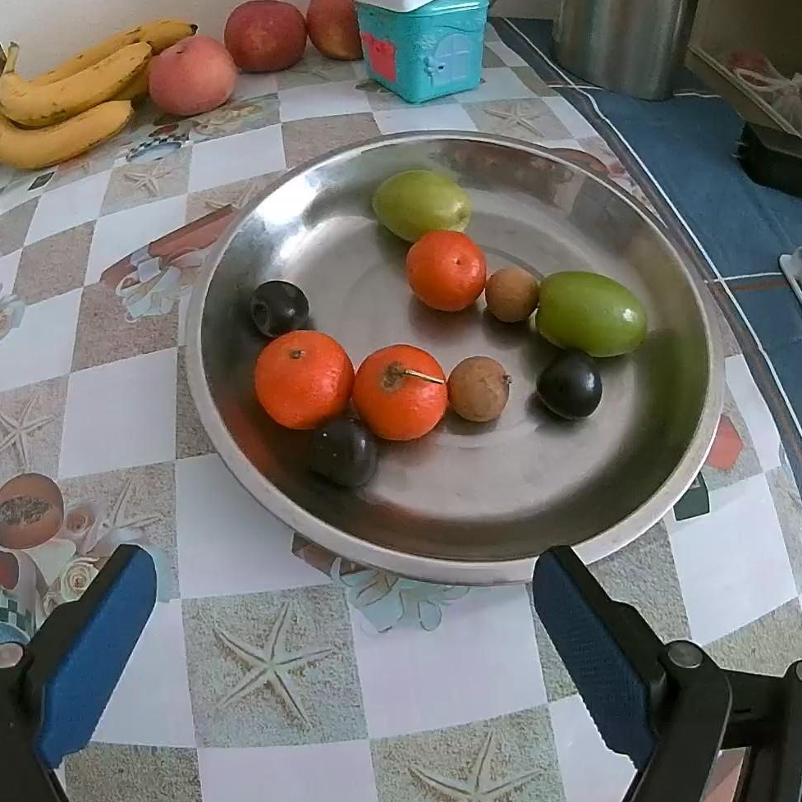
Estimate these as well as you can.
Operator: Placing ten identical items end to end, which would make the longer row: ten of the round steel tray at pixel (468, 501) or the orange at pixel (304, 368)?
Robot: the round steel tray
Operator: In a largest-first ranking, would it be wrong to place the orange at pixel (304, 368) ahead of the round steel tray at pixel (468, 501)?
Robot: yes
